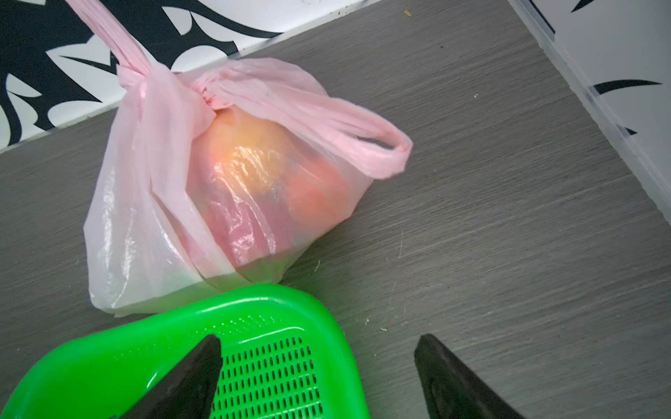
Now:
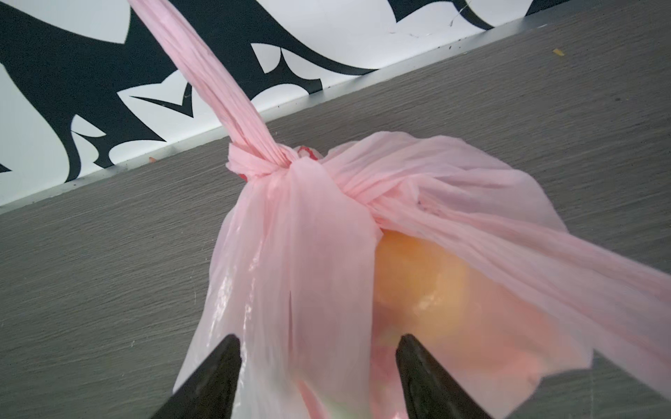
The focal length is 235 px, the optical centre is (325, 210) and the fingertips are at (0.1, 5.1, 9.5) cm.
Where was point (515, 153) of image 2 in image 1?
[371, 90]
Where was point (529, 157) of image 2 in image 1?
[380, 92]
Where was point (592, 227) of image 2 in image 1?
[415, 137]
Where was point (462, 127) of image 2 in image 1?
[337, 73]
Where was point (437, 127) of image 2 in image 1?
[319, 75]
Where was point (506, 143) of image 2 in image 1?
[366, 83]
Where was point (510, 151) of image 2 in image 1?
[368, 89]
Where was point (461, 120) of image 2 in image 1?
[336, 68]
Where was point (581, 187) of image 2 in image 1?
[411, 110]
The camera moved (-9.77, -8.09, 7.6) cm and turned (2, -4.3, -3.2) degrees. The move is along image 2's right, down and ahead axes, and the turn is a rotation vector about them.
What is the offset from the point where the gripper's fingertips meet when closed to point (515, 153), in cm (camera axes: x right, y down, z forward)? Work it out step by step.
In image 1: (371, 90)
Lens distortion: small
With the camera's turn undone = (371, 90) rotated by (-2, 4.3, 3.2) degrees = (395, 101)
Disparity in x = 395 - 515 = -120 px
Pixels from centre = 395 - 325 = 70 px
Depth = (focal length * move right - pixels from centre * move ahead) / disparity = (235 * (-9.77) - 70 * 7.6) / (-120) = (-2295.95 - 532) / (-120) = -2827.95 / (-120) = 23.6 cm
Right of the camera: about 19.1 cm
Down from the camera: about -5.4 cm
From the fingertips = (right, down, depth) - fingertips = (19.1, -5.4, 23.6) - (0.1, 5.1, 9.5) = (19.0, -10.5, 14.1) cm
Is that point where the fingertips would close? no
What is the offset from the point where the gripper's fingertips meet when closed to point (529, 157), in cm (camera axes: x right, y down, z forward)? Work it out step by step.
In image 1: (380, 92)
Lens distortion: small
With the camera's turn undone = (380, 92) rotated by (-2, 4.3, 3.2) degrees = (404, 103)
Disparity in x = 404 - 529 = -125 px
Pixels from centre = 404 - 325 = 79 px
Depth = (focal length * move right - pixels from centre * move ahead) / disparity = (235 * (-9.77) - 79 * 7.6) / (-125) = (-2295.95 - 600.4) / (-125) = -2896.35 / (-125) = 23.2 cm
Right of the camera: about 20.3 cm
Down from the camera: about -4.9 cm
From the fingertips = (right, down, depth) - fingertips = (20.3, -4.9, 23.2) - (0.1, 5.1, 9.5) = (20.2, -10.0, 13.7) cm
Is that point where the fingertips would close? no
